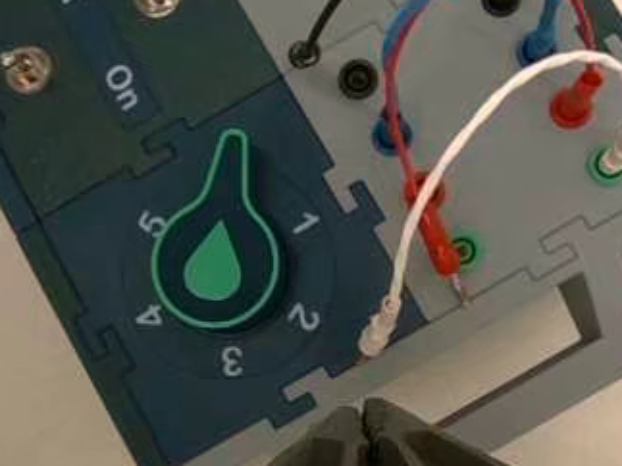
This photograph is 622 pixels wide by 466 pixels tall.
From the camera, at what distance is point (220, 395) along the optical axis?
27.2 centimetres

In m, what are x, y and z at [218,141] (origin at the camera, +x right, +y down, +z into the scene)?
(-0.032, -0.031, 0.286)

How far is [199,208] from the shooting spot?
0.261 meters

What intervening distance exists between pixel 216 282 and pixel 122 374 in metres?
0.051

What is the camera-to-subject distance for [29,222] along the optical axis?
28.8 centimetres

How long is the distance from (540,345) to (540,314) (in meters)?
0.013

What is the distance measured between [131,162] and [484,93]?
12.3 centimetres

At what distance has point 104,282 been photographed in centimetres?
28.1

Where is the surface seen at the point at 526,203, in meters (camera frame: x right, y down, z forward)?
(0.071, -0.009, 0.272)

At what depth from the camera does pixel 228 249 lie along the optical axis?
0.259 m

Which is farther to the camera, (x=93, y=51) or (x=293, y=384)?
(x=93, y=51)

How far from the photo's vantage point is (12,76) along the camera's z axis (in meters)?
0.296

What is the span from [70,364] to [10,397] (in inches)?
1.24

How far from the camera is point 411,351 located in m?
0.269

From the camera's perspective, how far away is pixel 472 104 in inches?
11.00

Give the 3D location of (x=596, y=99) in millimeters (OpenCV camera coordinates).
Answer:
(95, -44, 276)

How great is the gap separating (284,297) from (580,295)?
0.099 m

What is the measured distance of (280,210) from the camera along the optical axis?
28.0 centimetres

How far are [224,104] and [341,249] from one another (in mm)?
65
